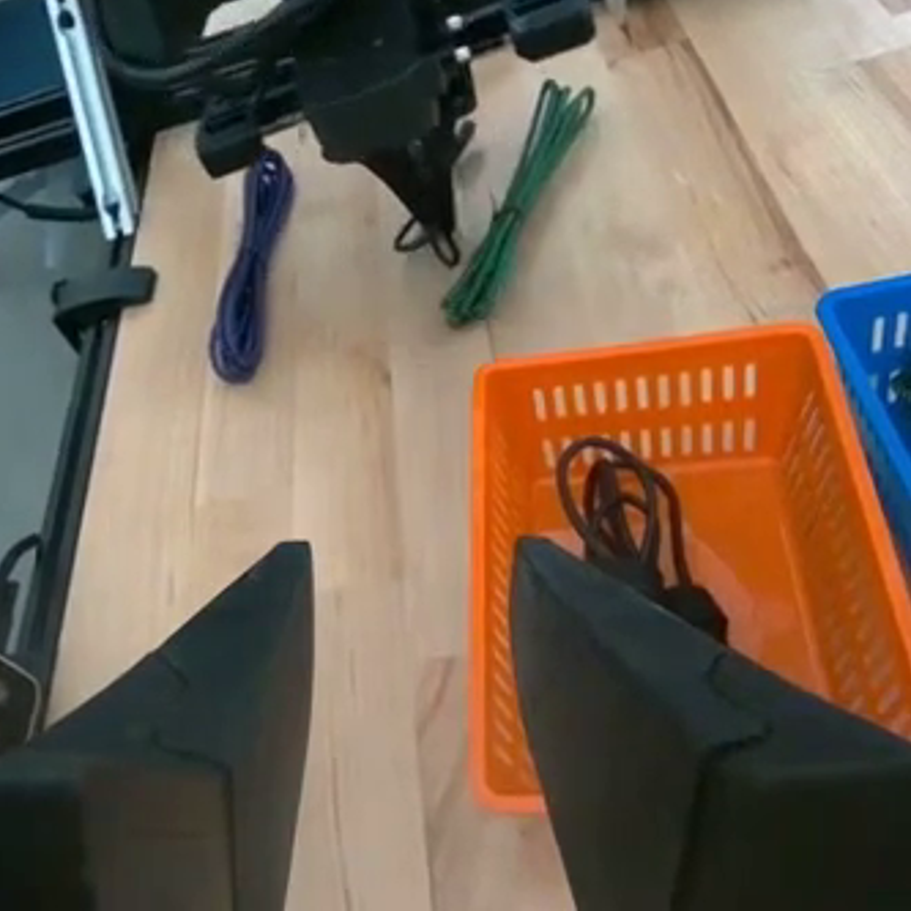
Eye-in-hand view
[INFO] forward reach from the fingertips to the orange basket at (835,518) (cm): 13.9
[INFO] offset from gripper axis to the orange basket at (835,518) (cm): 13.8 right and 6.2 down
